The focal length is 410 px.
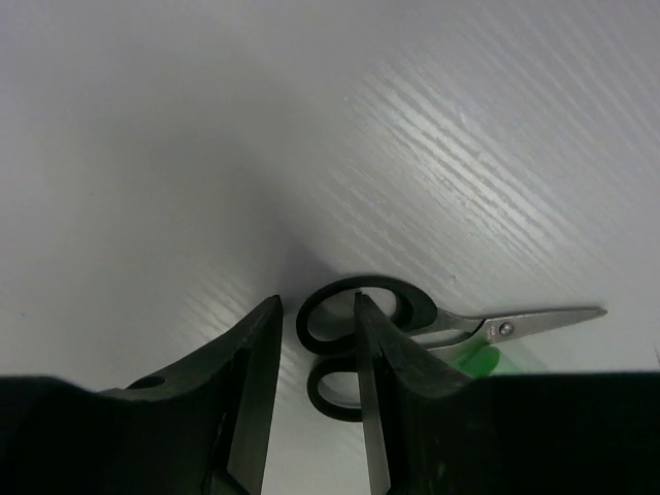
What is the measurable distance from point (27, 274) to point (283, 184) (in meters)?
0.099

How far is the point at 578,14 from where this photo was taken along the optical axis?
128mm

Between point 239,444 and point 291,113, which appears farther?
point 291,113

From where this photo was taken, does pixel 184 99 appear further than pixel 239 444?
Yes

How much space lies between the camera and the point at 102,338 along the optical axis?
0.502 ft

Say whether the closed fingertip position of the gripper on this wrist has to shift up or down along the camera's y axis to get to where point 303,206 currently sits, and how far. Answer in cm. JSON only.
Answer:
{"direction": "up", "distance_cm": 3.4}

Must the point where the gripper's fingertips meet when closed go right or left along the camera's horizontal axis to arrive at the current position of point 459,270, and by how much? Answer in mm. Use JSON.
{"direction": "right", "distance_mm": 52}

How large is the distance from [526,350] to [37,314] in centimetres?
18.6

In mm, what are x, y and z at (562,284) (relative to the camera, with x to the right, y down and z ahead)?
(86, 13, 152)

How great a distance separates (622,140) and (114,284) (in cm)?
18.6

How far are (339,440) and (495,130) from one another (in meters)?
0.133

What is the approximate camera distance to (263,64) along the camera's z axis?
130 mm

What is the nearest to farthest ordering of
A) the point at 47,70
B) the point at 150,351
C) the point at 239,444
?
the point at 239,444 < the point at 47,70 < the point at 150,351

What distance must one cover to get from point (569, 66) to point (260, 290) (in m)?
0.129

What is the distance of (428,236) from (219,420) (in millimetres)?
99

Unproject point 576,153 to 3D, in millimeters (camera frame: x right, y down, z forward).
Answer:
(84, -34, 139)

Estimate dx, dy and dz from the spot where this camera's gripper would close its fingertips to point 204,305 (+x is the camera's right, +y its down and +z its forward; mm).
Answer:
(-42, 1, 1)

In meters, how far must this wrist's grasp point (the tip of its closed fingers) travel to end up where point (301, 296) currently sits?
0.007

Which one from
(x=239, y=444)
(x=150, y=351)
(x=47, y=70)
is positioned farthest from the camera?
(x=150, y=351)

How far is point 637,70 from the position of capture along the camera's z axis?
0.133 metres

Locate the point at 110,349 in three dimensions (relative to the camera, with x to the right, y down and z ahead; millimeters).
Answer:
(-84, 38, 154)

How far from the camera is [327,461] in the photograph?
0.170 metres

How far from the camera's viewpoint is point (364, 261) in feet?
0.484

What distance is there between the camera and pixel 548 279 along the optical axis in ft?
0.495

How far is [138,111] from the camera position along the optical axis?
13.2 centimetres

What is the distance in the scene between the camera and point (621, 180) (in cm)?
14.2
